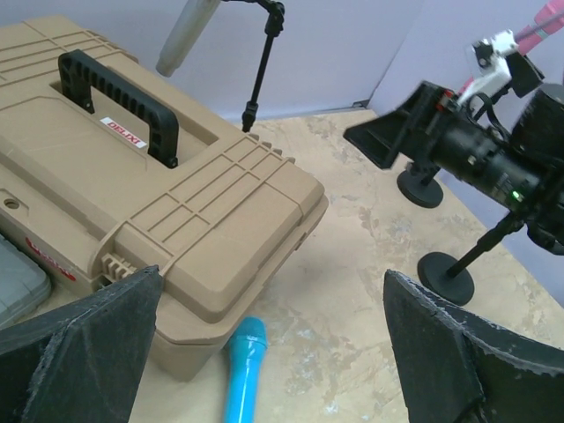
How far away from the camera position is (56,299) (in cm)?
46.5

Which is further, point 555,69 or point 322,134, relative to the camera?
point 322,134

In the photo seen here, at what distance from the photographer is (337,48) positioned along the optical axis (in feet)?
2.76

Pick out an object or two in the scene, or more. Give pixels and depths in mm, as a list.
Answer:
- blue microphone [246, 370]: 446 mm

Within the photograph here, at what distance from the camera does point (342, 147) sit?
0.87 m

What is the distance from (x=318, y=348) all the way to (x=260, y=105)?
549 mm

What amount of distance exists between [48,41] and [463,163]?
48.9 centimetres

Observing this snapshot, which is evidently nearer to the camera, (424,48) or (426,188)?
(426,188)

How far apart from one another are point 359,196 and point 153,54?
1.507ft

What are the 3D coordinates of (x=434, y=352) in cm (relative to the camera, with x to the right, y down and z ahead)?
(3.9, 3.6, 9.5)

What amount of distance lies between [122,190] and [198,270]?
0.338 feet

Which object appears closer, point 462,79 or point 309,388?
point 309,388

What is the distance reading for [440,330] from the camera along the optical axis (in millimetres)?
91

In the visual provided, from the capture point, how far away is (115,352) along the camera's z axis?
0.11m

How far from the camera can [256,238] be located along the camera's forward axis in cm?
34.6

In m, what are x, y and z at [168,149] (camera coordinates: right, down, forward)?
(-0.109, -0.060, 0.371)

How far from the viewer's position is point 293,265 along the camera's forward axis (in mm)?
610

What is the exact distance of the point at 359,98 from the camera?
1.03 m
